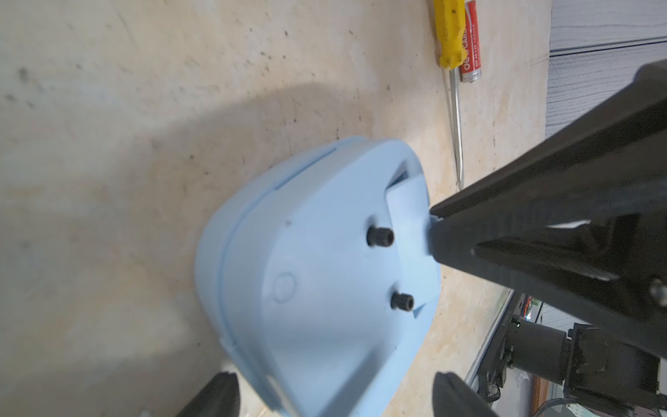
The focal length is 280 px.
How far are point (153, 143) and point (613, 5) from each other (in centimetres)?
64.3

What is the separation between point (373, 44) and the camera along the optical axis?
0.453ft

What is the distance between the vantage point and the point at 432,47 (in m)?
0.181

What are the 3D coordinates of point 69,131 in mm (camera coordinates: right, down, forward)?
(-59, -16, 61)

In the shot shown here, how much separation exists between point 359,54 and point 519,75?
0.310m

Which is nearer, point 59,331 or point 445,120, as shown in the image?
point 59,331

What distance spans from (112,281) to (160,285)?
11 mm

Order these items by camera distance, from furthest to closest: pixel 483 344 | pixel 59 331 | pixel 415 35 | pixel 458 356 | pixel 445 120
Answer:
pixel 483 344 > pixel 458 356 > pixel 445 120 > pixel 415 35 > pixel 59 331

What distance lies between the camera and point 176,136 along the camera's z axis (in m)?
0.077

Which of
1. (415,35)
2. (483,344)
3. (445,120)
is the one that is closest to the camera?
(415,35)

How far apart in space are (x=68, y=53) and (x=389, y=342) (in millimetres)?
110

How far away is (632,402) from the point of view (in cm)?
26.8

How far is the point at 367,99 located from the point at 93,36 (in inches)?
4.09

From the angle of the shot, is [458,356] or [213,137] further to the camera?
[458,356]

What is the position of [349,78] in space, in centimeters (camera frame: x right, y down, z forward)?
(0.7, -5.4, 12.7)

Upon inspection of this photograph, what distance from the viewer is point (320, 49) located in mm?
114

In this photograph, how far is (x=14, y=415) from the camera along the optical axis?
0.056 metres

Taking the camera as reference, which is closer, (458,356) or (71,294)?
(71,294)

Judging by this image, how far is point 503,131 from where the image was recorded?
313 millimetres

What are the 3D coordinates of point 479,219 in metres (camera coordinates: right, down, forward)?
(0.047, 0.004, 0.091)

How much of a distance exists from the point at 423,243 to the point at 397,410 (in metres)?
0.146

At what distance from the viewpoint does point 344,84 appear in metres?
0.125

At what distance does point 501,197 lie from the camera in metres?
0.090
